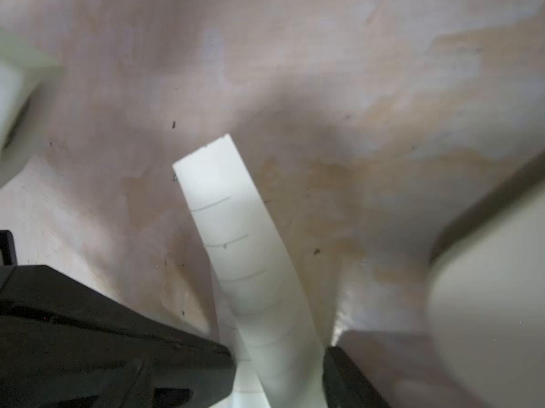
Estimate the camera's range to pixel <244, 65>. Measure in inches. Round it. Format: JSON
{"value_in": 5}
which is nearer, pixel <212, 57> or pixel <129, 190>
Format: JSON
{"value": "pixel <212, 57>"}
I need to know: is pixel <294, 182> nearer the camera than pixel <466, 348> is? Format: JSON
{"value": false}
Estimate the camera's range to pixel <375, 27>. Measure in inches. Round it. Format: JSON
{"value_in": 4}
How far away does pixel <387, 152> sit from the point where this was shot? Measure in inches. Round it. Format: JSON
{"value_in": 4}
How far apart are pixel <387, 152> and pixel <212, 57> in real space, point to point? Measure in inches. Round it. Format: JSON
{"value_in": 3}
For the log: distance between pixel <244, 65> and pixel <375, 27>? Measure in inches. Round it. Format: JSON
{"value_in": 2}
